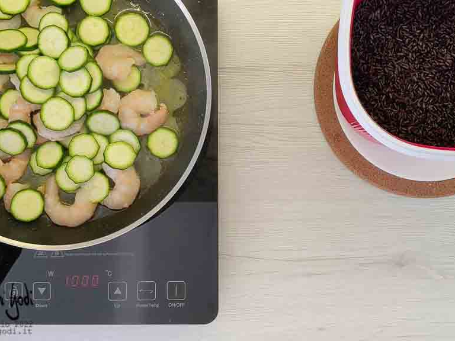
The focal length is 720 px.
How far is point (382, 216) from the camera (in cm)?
71.0
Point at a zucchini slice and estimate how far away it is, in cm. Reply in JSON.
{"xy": [9, 41], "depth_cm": 68.5}
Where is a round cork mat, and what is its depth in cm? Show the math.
Pixel: (367, 166)
Opposite edges: (314, 91), (452, 195)
Size in pixels = √((452 − 314)² + (195 − 91)²) = 173 px
Real size ≈ 16.9 cm
Depth = focal length × real size ÷ size in pixels = 720 × 16.9 ÷ 173 = 70.3 cm
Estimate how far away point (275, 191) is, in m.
0.712
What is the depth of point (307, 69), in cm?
71.8
